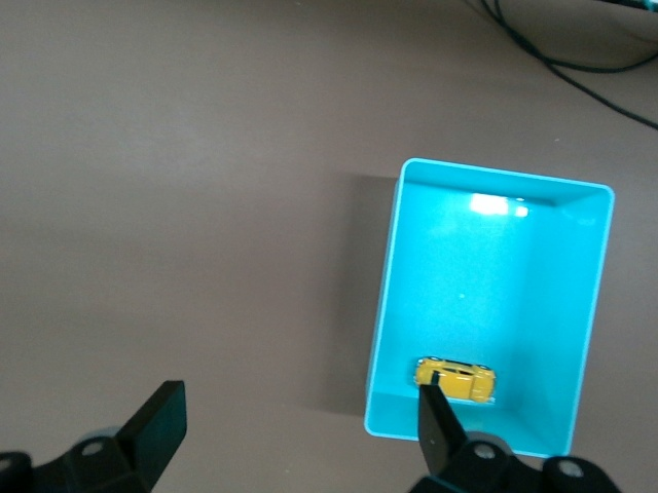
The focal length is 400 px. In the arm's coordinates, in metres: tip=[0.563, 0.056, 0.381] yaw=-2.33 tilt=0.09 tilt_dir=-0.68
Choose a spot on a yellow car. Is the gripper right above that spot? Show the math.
Yellow car: at (463, 380)
Where the gripper would land: (323, 284)
Gap right in the picture ≈ 0.184 m
Gap up in the picture ≈ -0.126 m
Picture right, in the arm's axes = (cos(yaw), sin(yaw)) = (cos(-2.33), sin(-2.33)) = (-0.688, -0.725)
Picture up, in the arm's axes = (-sin(yaw), cos(yaw)) = (0.725, -0.688)
Move = gap right × picture right + gap up × picture up = 0.184 × (-0.688, -0.725) + (-0.126) × (0.725, -0.688) = (-0.218, -0.047) m
New position = tip + move = (0.563, 0.056) + (-0.218, -0.047) = (0.345, 0.009) m
Distance to move = √((-0.218)² + (-0.047)²) = 0.223 m
Lined up (within 0.02 m)? 0.223 ≥ 0.02, so no
